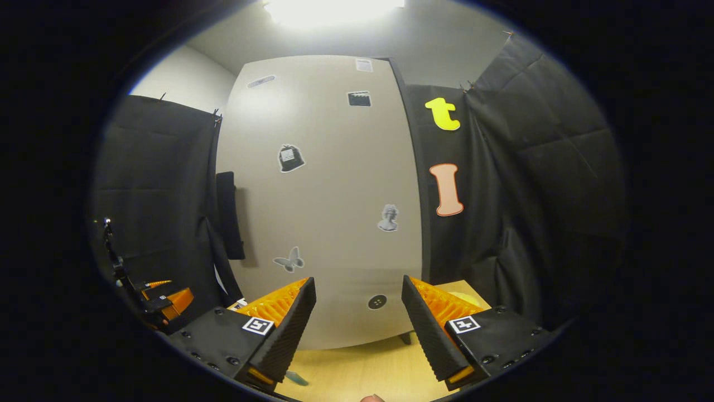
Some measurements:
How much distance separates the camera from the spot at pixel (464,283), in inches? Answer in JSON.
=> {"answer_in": 27.2}
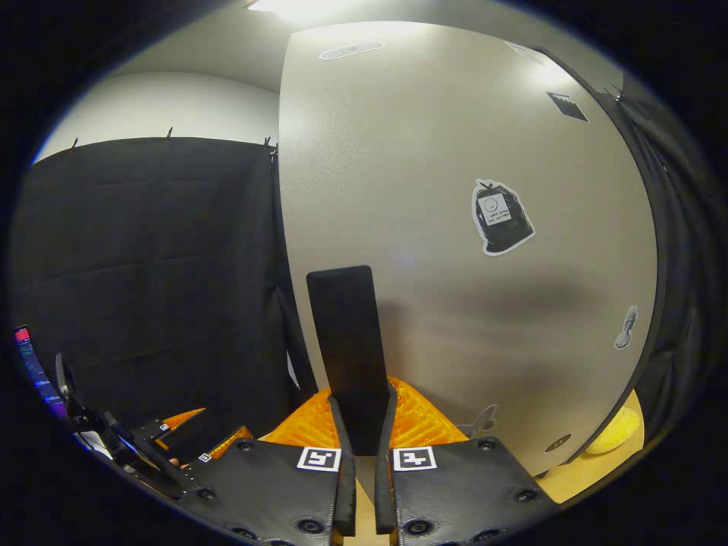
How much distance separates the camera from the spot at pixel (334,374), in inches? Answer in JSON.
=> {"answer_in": 4.7}
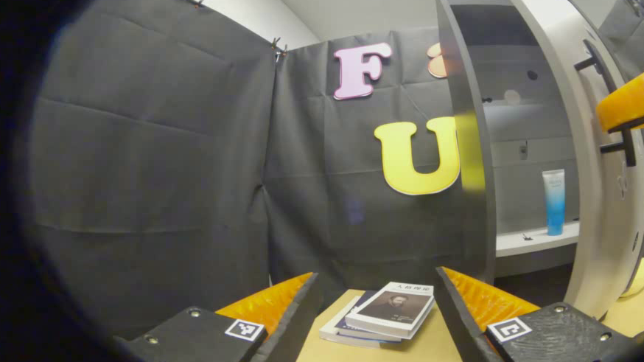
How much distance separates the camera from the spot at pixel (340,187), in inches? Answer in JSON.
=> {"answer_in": 37.7}
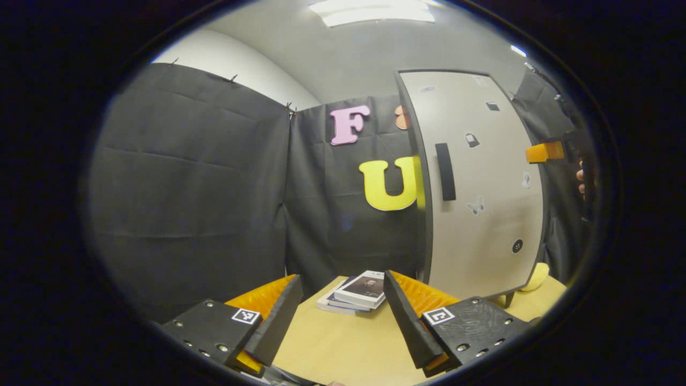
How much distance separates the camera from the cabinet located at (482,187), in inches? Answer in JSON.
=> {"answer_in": 12.5}
